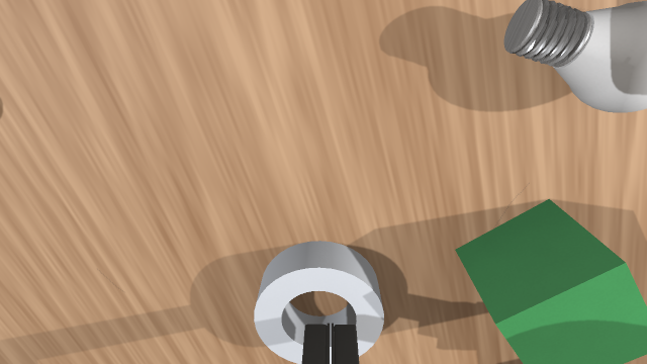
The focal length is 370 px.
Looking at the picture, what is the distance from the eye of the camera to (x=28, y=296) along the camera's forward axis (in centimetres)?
17.9

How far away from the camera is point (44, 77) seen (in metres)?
0.136

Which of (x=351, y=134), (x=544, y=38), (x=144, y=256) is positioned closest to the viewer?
(x=544, y=38)

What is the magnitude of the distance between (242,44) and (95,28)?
0.051 m

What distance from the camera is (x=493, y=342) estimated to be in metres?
0.188

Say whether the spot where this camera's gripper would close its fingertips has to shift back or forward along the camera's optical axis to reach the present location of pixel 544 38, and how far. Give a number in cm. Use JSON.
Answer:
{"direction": "back", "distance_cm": 4.5}

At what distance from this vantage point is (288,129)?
14.3cm

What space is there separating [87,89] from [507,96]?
15.5 cm

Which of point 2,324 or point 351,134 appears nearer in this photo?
point 351,134

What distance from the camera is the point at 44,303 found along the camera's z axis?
0.180 m

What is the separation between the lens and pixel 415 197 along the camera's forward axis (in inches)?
6.11

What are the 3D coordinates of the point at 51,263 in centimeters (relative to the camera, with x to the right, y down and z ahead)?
(-12.4, 3.7, 17.0)

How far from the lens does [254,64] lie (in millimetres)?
134

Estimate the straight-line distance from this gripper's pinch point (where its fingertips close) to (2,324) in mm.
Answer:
167

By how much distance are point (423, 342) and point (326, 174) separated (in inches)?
4.12

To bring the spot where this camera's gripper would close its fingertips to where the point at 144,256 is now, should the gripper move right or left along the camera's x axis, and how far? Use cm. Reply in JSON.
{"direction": "left", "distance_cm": 8.4}

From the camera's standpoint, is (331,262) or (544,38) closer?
(544,38)

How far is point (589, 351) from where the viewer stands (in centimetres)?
13.1

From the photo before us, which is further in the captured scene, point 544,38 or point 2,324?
point 2,324

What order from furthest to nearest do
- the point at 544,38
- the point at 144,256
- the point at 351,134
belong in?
the point at 144,256 > the point at 351,134 > the point at 544,38

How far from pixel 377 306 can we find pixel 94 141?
132 mm

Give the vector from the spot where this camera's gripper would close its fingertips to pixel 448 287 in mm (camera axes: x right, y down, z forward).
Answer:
(56, -12, 21)

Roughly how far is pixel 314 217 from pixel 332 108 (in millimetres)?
48

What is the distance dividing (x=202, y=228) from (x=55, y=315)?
0.094 metres

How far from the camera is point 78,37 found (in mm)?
131

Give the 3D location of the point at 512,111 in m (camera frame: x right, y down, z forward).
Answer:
(0.071, -0.026, 0.140)

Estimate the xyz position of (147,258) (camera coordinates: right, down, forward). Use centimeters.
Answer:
(-8.0, 3.5, 16.9)
